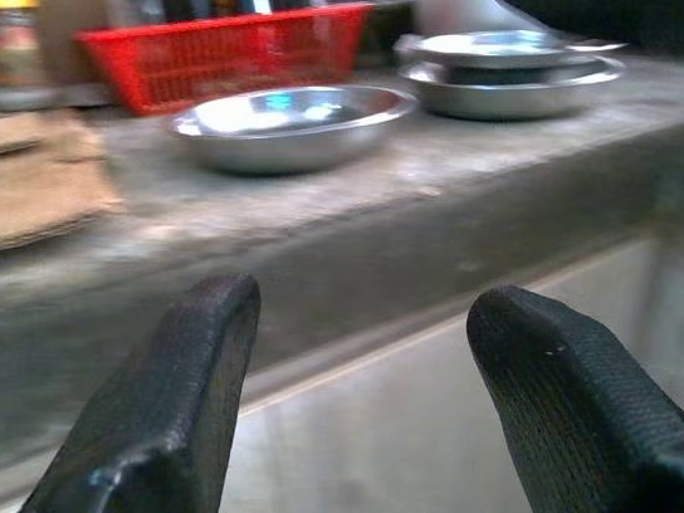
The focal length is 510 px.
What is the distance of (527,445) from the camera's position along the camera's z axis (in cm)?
7.9

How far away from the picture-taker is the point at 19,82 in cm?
55.2

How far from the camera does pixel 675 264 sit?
1.358 feet

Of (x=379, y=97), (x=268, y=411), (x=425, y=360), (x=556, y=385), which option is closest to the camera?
(x=556, y=385)

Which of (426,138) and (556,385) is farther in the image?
(426,138)

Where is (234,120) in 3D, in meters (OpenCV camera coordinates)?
(-0.082, -0.104, 0.384)

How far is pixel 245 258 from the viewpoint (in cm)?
23.6

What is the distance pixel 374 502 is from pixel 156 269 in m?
0.247

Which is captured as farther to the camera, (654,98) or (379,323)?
(654,98)

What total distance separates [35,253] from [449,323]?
0.234 meters

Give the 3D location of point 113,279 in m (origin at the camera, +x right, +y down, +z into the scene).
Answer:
(-0.097, 0.010, 0.215)

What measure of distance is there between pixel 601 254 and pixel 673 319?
12.0cm

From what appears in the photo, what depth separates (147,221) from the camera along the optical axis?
26.3 cm

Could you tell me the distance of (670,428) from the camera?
2.32 inches

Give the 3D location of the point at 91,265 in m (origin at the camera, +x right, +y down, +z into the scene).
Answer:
(-0.110, 0.004, 0.221)

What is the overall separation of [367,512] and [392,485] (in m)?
0.026

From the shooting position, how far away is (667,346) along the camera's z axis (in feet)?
1.496

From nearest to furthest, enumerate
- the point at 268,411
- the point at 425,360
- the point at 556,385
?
the point at 556,385
the point at 268,411
the point at 425,360

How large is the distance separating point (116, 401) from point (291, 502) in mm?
295

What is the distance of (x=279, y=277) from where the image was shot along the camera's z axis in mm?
248

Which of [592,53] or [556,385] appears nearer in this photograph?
[556,385]

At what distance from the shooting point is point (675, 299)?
0.430 m

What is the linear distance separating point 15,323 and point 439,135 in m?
0.287
